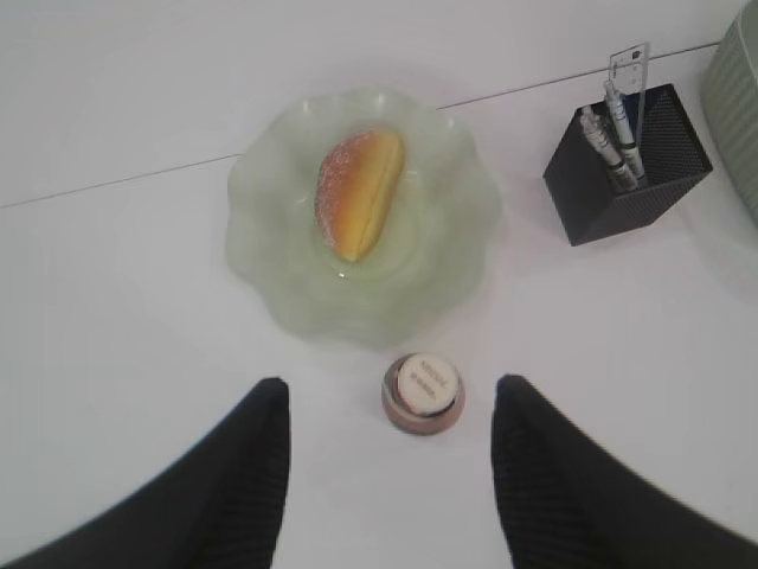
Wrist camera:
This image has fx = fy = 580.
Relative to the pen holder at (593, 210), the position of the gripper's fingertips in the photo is lower.
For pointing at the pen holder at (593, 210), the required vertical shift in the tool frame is down.
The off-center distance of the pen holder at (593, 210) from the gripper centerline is 15.3 centimeters right.
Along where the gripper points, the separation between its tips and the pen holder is 31.5 centimeters.
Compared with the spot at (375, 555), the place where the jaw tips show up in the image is higher.
